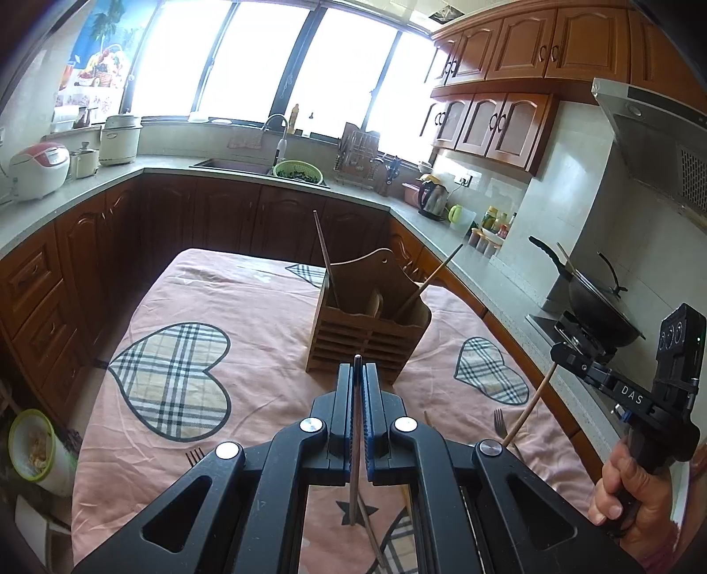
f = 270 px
the spot at pixel (267, 183) z distance from camera - 49.4 in
camera range to the spot at pixel (214, 133) - 56.4 in
depth reading for the spot at pixel (463, 273) - 34.8 in
farther item, the spot at pixel (574, 170) vs the spot at pixel (492, 138) - The spot at pixel (492, 138)
